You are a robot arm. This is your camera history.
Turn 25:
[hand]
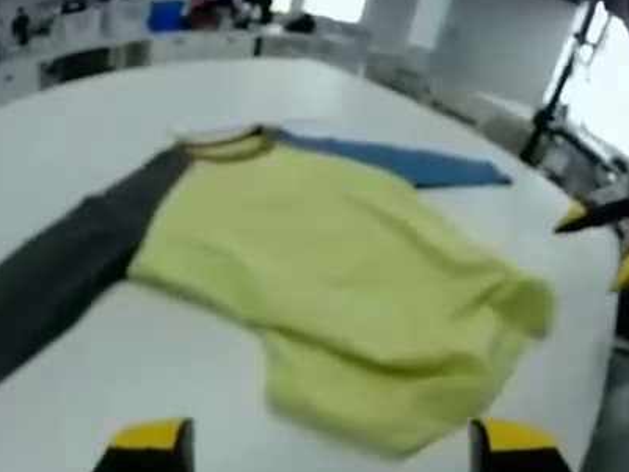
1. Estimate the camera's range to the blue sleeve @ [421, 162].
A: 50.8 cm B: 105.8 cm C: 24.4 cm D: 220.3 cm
A
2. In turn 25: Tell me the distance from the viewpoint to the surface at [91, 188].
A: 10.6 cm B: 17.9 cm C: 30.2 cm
C
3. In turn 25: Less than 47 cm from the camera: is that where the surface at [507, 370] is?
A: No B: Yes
B
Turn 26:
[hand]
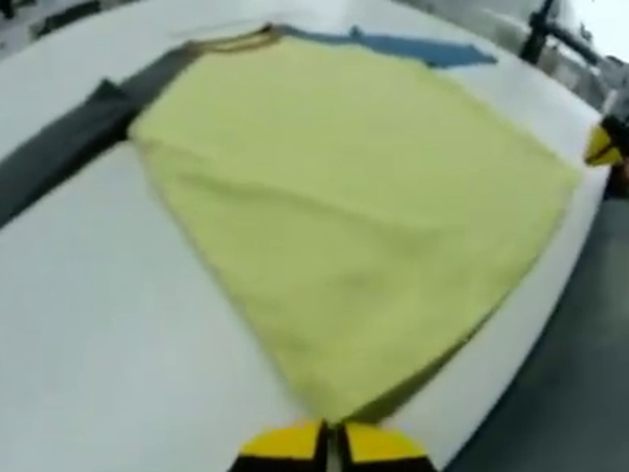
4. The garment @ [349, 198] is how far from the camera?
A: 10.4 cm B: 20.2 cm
B
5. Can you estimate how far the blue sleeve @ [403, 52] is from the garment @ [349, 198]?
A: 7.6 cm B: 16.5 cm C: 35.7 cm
C
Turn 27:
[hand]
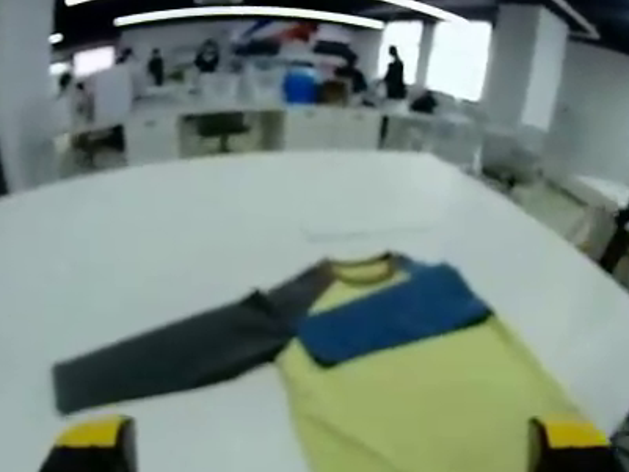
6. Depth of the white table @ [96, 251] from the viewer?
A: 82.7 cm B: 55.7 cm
B
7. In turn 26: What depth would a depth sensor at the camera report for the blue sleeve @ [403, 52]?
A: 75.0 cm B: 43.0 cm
B
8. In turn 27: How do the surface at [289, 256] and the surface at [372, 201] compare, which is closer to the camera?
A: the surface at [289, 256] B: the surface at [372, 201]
A
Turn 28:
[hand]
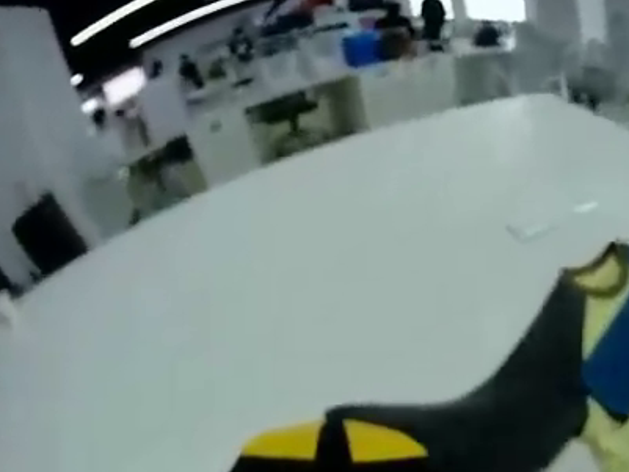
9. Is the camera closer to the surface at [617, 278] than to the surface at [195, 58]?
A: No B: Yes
B
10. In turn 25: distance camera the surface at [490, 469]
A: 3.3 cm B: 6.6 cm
B
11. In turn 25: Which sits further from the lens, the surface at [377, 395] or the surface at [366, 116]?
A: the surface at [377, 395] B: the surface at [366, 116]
B
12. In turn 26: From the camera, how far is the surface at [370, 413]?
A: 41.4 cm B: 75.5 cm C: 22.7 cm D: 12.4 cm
D
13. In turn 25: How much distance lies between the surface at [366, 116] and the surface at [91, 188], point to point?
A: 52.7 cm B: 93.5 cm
A
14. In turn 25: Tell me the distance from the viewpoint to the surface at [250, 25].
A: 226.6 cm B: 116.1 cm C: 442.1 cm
A
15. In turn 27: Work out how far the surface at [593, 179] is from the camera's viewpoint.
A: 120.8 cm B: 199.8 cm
B
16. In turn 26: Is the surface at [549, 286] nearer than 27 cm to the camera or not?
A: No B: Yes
B
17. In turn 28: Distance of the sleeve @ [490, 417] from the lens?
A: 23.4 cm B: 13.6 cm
A
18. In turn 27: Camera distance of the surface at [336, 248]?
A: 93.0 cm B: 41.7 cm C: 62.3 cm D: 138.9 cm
C
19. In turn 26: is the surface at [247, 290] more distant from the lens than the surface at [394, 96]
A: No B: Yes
A
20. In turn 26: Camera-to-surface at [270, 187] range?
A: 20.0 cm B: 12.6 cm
A
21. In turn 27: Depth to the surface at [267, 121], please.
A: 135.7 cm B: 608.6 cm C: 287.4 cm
C
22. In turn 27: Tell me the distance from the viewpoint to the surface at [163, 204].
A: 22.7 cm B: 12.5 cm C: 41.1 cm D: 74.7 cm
D
